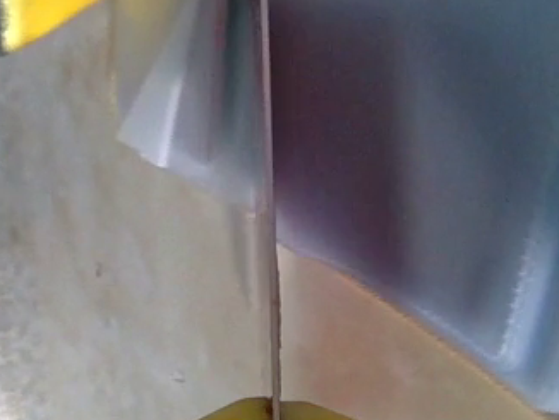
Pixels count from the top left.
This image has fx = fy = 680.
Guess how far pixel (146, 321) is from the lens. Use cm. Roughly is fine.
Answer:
19 cm
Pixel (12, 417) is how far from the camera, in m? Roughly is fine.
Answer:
0.35 m
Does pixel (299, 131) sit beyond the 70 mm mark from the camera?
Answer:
yes
